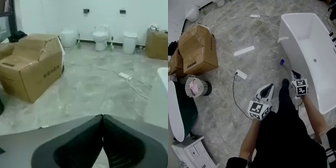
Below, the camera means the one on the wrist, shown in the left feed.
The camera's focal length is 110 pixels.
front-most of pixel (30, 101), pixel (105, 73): pixel (30, 101)
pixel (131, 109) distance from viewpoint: 1.22 m
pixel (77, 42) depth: 3.39 m
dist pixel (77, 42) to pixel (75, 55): 0.98 m
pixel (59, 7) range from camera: 3.14 m
